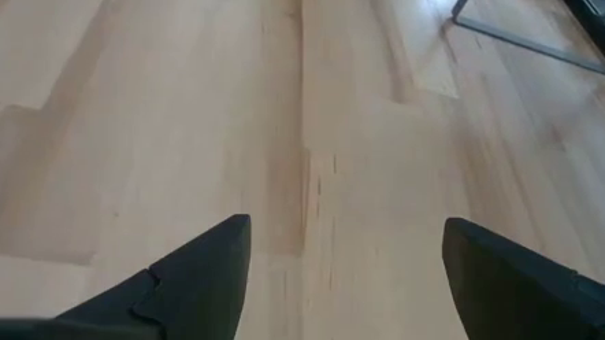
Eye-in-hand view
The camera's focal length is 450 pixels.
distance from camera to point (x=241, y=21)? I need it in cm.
32.8
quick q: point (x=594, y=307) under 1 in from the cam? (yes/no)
No
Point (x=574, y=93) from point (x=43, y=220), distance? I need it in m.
0.465
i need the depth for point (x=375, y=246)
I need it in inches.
9.5
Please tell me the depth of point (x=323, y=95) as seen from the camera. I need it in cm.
30.5
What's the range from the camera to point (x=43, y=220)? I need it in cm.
19.3
